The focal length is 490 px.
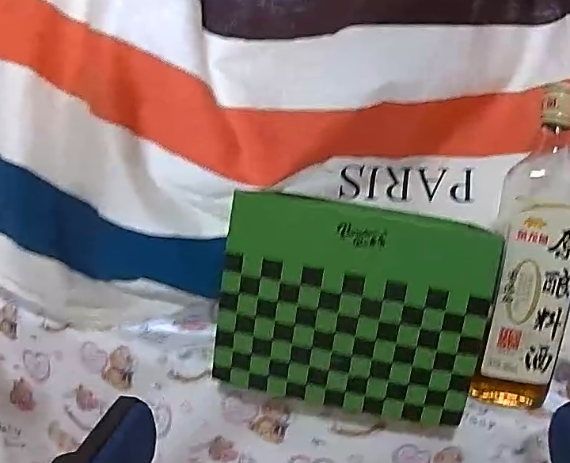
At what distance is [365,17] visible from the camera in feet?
1.10

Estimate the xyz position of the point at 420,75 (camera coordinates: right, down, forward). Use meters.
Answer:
(0.104, -0.125, 0.360)

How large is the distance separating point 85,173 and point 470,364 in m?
0.32

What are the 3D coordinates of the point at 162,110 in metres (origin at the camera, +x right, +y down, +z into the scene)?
(-0.097, -0.095, 0.366)

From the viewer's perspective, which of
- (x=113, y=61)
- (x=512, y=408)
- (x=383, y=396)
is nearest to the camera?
(x=383, y=396)

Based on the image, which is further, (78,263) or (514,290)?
(78,263)

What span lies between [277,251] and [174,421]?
0.530 feet

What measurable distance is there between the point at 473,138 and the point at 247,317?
10.20 inches

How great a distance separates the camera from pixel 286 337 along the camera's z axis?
1.015 ft

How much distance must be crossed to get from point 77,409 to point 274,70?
329 millimetres

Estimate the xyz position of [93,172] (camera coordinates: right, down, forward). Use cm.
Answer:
(-15.5, -4.8, 37.0)

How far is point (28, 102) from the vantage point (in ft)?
1.19

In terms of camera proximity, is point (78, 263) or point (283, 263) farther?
point (78, 263)

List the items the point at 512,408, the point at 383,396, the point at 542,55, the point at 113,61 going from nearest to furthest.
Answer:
the point at 383,396, the point at 512,408, the point at 113,61, the point at 542,55

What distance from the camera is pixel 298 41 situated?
0.37 meters

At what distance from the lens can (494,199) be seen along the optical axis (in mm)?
402

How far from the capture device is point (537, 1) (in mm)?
373

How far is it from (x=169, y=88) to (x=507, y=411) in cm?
35.7

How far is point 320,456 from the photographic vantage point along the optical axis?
0.33 meters

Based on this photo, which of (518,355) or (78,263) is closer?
(518,355)

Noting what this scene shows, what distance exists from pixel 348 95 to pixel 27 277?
0.30 metres

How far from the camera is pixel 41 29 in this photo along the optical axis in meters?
0.36

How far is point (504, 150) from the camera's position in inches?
15.84
